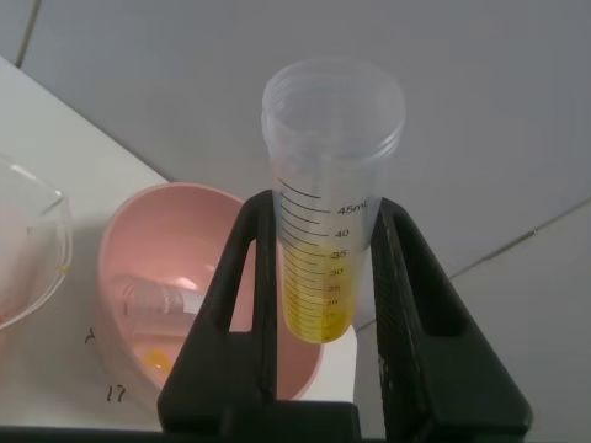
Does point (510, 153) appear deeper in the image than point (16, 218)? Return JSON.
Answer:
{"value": true}
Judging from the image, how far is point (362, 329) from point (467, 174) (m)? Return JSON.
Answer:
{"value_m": 0.202}
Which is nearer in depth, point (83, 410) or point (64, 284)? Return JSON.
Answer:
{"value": "point (83, 410)"}
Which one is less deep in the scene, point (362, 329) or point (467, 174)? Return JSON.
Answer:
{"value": "point (467, 174)"}
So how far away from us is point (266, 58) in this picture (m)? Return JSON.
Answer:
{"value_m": 0.281}
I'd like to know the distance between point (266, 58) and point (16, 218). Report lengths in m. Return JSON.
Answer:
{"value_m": 0.189}
